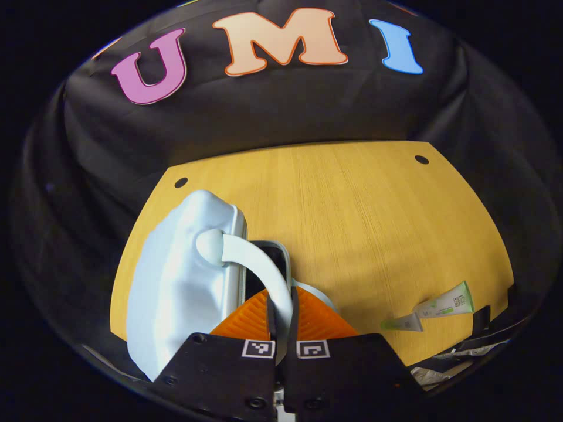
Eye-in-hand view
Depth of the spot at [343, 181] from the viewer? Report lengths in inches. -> 17.2
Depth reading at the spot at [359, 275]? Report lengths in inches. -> 11.2
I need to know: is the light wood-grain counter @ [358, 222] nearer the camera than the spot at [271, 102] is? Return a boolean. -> True
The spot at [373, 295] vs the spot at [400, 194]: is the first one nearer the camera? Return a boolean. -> True
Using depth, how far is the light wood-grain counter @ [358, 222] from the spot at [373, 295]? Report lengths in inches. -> 6.6
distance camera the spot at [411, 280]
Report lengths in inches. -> 10.0
